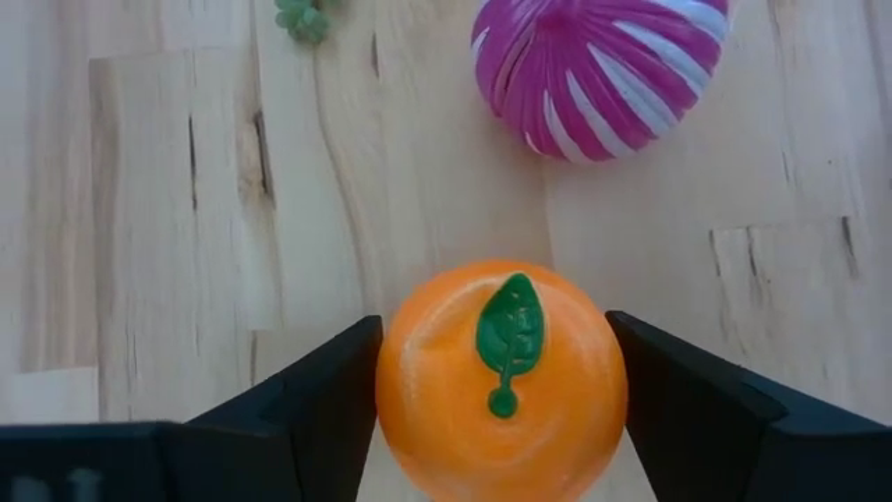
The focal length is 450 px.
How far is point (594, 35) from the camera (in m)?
0.086
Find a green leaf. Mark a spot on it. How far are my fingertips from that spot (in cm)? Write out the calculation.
Where the fingertips would meet: at (491, 335), depth ≈ 11.0 cm
Green leaf: at (503, 370), depth ≈ 7.8 cm
Ahead = object depth - fingertip depth = 7.8 - 11.0 = -3.2 cm
Right of the fingertips ≈ -0.1 cm
Down from the fingertips ≈ 0.1 cm
Straight-line distance = √(ahead² + right² + down²) = √((-3.2)² + (-0.1)² + 0.1²) = 3.2 cm
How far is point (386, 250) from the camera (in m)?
0.128
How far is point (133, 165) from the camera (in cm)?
13.3
